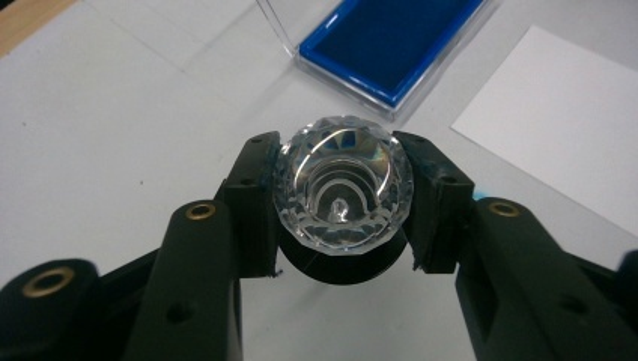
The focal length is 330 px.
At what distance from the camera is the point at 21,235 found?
0.215 metres

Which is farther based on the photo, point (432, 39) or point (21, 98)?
point (21, 98)

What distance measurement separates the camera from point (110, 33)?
0.282 meters

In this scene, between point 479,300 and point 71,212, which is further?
point 71,212

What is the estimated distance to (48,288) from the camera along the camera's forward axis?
0.057 metres

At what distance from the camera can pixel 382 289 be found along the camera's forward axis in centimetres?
17.9

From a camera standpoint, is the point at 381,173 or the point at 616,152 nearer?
the point at 381,173

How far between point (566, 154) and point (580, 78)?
5.9 cm

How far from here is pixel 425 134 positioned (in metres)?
0.211

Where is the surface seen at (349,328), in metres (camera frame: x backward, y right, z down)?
(-0.173, 0.016, 0.079)

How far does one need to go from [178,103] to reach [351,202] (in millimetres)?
197

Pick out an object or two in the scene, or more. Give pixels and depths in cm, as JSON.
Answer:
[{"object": "crystal-topped stamp", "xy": [343, 190], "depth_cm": 9.8}]

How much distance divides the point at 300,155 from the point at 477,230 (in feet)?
0.173

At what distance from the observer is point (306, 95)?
0.765ft

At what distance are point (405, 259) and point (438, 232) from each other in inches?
4.14

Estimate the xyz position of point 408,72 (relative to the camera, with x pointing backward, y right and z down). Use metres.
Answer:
(-0.213, 0.058, -0.071)

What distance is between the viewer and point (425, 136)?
211 mm

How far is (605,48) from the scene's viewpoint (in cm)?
22.0
